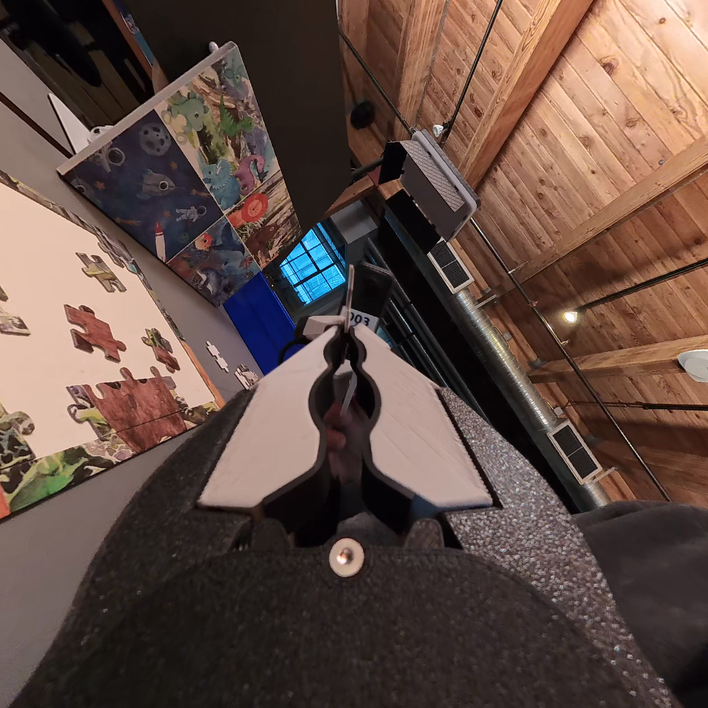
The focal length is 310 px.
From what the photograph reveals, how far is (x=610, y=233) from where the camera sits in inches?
106.44

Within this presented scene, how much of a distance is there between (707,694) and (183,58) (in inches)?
25.10

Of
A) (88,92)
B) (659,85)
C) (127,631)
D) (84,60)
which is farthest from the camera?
(88,92)

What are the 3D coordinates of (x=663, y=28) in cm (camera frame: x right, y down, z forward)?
(177.8, -186.8, 181.6)

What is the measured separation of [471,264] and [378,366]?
503.5cm

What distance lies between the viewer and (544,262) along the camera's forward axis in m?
2.99

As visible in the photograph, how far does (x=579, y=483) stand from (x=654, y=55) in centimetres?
390.2

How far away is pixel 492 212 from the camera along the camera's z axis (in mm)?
3775

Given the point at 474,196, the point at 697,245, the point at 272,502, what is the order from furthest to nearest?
the point at 697,245 → the point at 474,196 → the point at 272,502

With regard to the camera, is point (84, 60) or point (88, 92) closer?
point (84, 60)

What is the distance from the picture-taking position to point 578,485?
371.2cm

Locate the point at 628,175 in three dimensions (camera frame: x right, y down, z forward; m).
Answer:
(2.050, -1.331, 2.341)

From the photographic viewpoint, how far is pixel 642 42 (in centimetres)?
192.0

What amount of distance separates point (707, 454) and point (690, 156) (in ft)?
9.22

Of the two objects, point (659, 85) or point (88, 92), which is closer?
point (659, 85)

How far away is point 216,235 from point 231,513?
48.8 cm

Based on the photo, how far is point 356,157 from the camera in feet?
16.11

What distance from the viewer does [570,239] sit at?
2642 mm

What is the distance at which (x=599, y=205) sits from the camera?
263.8 cm

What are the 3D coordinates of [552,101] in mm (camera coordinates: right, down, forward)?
(1610, -2051, 2550)

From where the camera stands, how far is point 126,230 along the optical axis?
364 millimetres

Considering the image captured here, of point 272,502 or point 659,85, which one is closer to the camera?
point 272,502

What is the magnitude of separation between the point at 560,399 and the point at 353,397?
197.68 inches
